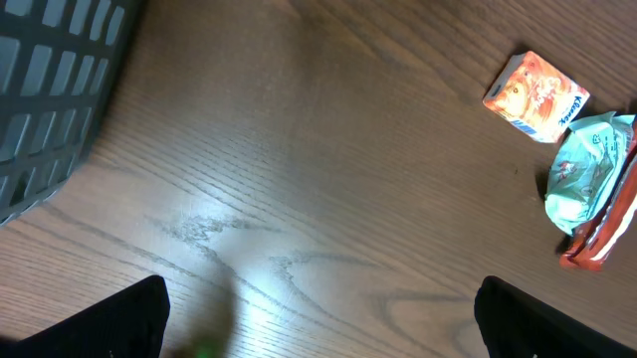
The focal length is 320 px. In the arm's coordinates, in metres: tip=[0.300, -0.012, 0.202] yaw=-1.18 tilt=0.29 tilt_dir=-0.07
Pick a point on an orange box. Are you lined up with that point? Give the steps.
Orange box: pixel (535, 97)
Going straight down, the gripper lands at: (289, 171)
Offset right in the image ~ 0.216 m
Offset up in the image ~ 0.069 m
Image right, in the arm's axes = (cos(yaw), sin(yaw)) = (cos(-1.18), sin(-1.18)) = (0.381, -0.925)
Image up, in the arm's axes = (-sin(yaw), cos(yaw)) = (0.925, 0.381)
Move = offset right * image right + offset up * image up = 0.216 * (0.381, -0.925) + 0.069 * (0.925, 0.381) = (0.146, -0.174) m
New position = tip + move = (0.300, -0.012) + (0.146, -0.174) = (0.446, -0.186) m
Length of the move = sqrt(0.146**2 + (-0.174)**2) = 0.227 m
Lined up (within 0.02 m)? 0.227 >= 0.02, so no
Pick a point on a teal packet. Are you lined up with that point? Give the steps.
Teal packet: pixel (587, 165)
Going straight down, the gripper lands at: (289, 171)
Offset right in the image ~ 0.280 m
Offset up in the image ~ 0.008 m
Image right, in the arm's axes = (cos(yaw), sin(yaw)) = (cos(-1.18), sin(-1.18)) = (0.381, -0.925)
Image up, in the arm's axes = (-sin(yaw), cos(yaw)) = (0.925, 0.381)
Move = offset right * image right + offset up * image up = 0.280 * (0.381, -0.925) + 0.008 * (0.925, 0.381) = (0.114, -0.256) m
New position = tip + move = (0.300, -0.012) + (0.114, -0.256) = (0.414, -0.268) m
Length of the move = sqrt(0.114**2 + (-0.256)**2) = 0.280 m
Lined up (within 0.02 m)? 0.280 >= 0.02, so no
